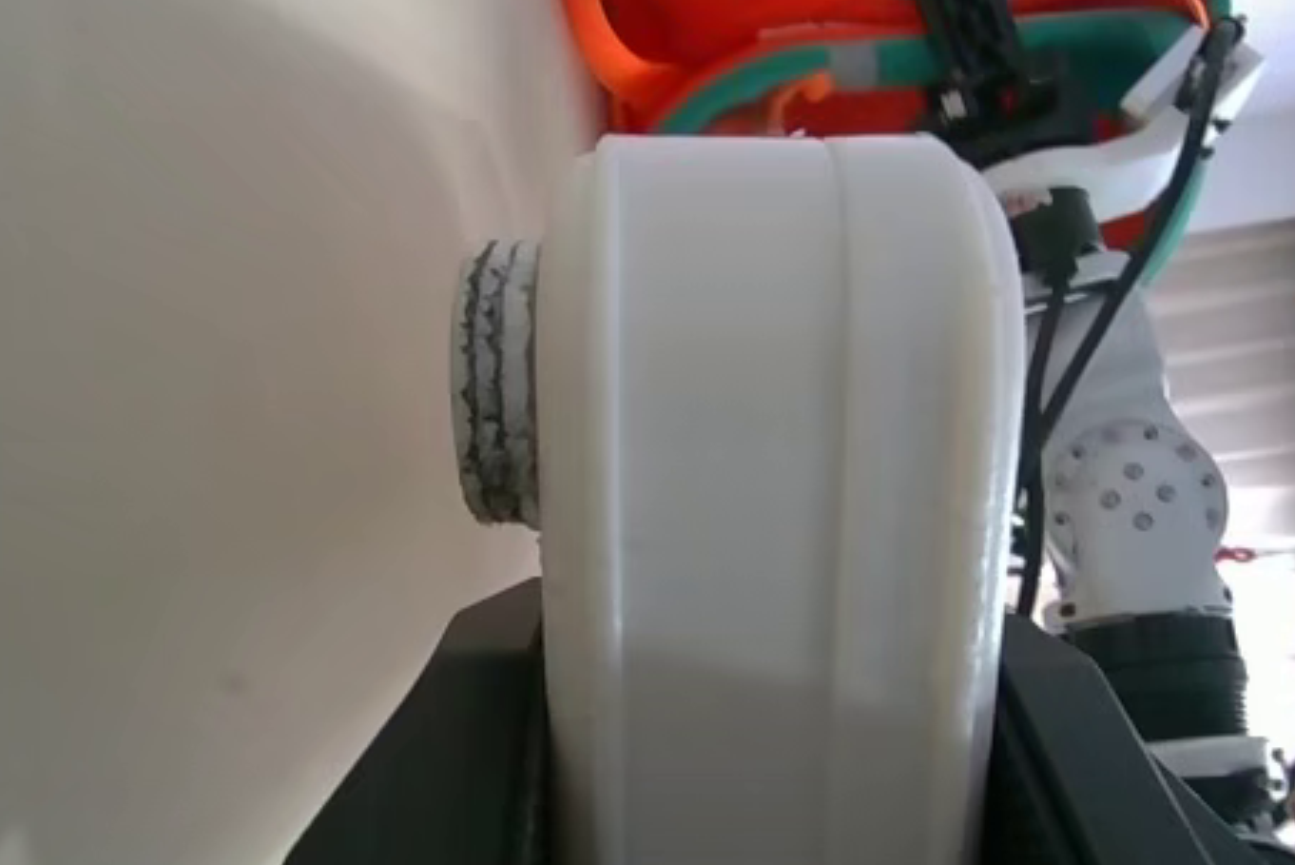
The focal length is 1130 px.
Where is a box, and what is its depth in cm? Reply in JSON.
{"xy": [757, 649], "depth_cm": 6.4}
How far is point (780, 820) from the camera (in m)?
0.065
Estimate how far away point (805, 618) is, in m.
0.064
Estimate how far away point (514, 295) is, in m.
0.073
